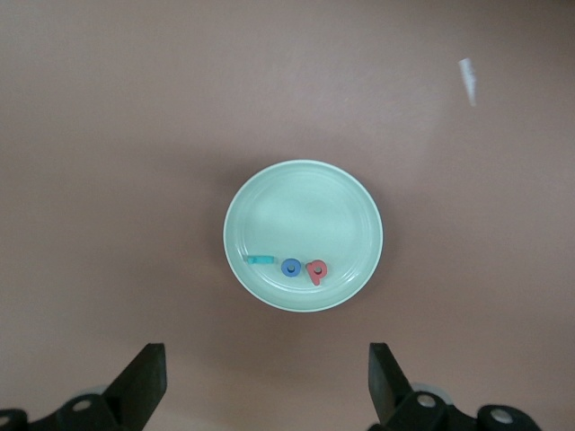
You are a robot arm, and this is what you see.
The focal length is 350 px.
estimated depth of point [455, 269]:
45.9 cm
measured depth of the green plate at [306, 198]:
44.2 cm
Distance (point [384, 233], the green plate at [306, 198]):
11.0 cm
depth reading for point [465, 136]:
41.8 cm
point [91, 118] depth estimate:
43.3 cm
point [156, 198] distance to camera:
45.5 cm
estimated depth of point [477, 83]:
40.3 cm
3D dist point [156, 198] to point [378, 180]:
28.7 cm
